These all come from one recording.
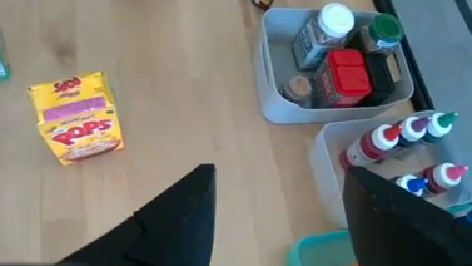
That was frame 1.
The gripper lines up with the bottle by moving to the right.
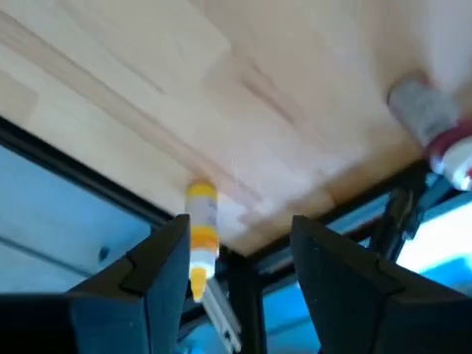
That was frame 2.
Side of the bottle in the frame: right.
